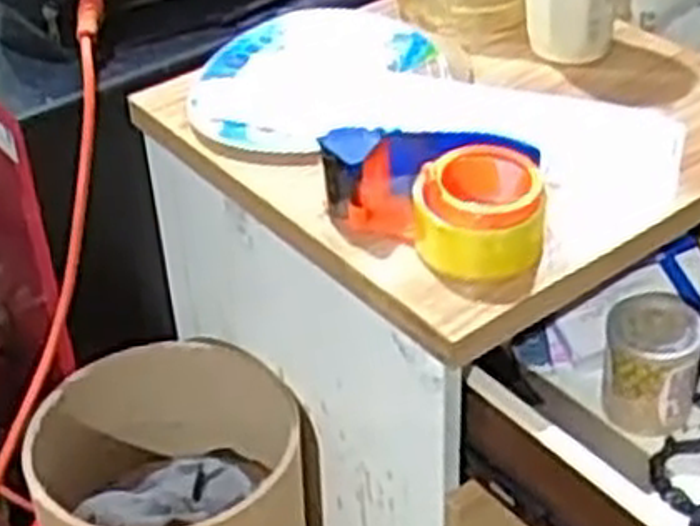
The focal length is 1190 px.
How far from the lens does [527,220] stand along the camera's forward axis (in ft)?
2.51

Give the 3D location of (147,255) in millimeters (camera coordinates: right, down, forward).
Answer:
(-193, -7, 1139)

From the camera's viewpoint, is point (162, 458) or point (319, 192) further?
point (162, 458)

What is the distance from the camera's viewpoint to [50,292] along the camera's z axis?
1091 mm

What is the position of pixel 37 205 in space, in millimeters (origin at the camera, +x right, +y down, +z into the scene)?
(-270, -50, 1033)

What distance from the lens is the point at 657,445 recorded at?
2.853ft

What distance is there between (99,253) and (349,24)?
0.31 meters

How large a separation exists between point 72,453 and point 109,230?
0.20m

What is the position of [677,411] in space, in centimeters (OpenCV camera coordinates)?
(23.3, 10.6, 84.9)

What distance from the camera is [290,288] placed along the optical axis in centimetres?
88.9

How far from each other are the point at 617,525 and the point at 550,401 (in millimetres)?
183

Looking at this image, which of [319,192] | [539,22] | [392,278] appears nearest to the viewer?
[392,278]

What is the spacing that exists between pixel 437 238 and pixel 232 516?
26.4 centimetres

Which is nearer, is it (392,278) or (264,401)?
(392,278)

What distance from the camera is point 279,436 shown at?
3.342ft

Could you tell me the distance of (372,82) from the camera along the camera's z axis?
975mm

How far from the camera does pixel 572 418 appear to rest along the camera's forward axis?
0.90 metres

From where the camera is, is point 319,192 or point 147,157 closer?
point 319,192

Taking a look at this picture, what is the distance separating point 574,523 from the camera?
757 millimetres

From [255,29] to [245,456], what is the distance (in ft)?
1.25

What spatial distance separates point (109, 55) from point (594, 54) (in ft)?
1.37

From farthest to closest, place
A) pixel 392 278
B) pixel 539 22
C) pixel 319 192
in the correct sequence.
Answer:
pixel 539 22 → pixel 319 192 → pixel 392 278

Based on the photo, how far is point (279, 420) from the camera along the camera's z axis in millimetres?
1009
